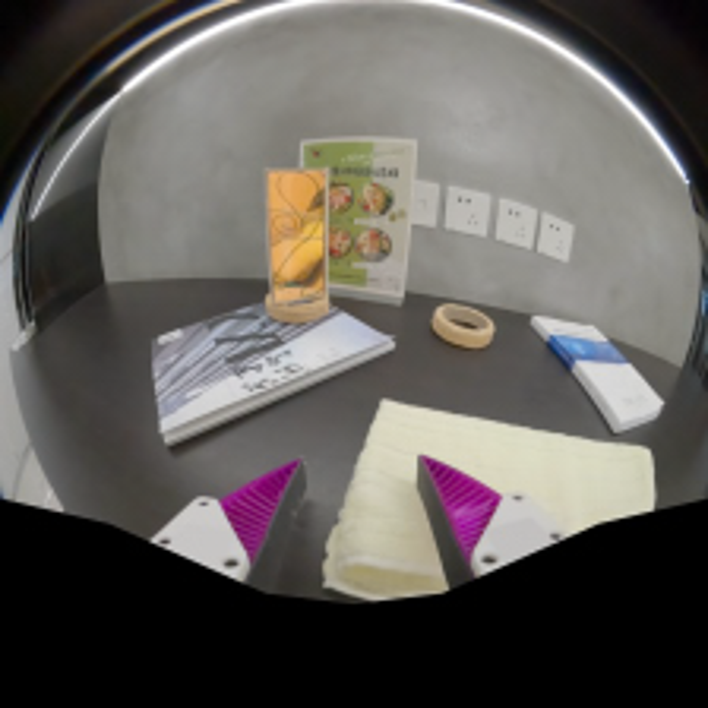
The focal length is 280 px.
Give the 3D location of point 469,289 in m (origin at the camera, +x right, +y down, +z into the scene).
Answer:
(0.236, -0.132, 0.526)

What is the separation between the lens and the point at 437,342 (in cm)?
40.1

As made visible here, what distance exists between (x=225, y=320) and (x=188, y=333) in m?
0.067

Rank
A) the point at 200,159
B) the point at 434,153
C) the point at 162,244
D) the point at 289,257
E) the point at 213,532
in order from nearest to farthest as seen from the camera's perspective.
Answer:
the point at 213,532 < the point at 289,257 < the point at 434,153 < the point at 200,159 < the point at 162,244

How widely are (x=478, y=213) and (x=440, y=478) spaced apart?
49.6 centimetres

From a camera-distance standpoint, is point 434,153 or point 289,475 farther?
point 434,153

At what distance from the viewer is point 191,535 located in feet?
0.221

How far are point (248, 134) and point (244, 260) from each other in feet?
1.015

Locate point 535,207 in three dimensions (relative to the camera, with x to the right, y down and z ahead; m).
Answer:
(0.361, -0.292, 0.401)

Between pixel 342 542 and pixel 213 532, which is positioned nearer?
pixel 213 532

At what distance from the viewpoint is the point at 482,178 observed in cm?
40.3

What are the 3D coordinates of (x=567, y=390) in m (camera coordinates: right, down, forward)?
(0.309, 0.054, 0.310)

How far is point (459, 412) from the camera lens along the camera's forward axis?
27.8cm

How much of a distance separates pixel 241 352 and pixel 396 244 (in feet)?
1.039

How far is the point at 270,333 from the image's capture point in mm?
382

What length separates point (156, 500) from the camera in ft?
0.525

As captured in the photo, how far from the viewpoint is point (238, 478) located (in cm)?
19.9

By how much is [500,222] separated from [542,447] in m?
0.426

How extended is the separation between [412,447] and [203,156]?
72.0 cm

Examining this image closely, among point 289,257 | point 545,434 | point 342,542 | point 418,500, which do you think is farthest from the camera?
point 289,257

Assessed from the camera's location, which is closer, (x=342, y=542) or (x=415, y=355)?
(x=342, y=542)

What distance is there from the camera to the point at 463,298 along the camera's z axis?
54.1 cm

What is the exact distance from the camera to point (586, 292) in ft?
1.484
